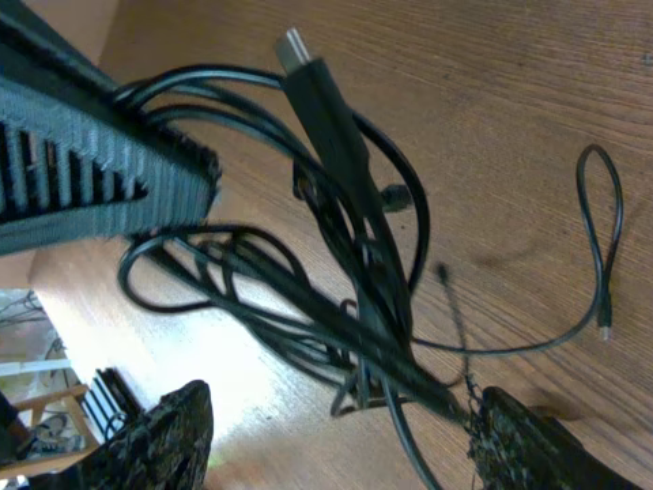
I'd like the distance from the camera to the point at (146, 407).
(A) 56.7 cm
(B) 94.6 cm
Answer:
(A)
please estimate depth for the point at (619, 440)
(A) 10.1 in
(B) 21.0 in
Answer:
(A)
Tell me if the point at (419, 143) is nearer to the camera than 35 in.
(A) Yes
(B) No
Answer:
(A)
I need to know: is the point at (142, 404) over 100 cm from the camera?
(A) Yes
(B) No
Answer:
(B)
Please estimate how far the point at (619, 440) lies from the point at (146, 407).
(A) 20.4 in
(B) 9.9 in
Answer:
(A)
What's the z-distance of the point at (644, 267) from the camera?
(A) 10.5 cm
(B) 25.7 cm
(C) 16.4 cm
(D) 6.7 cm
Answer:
(B)
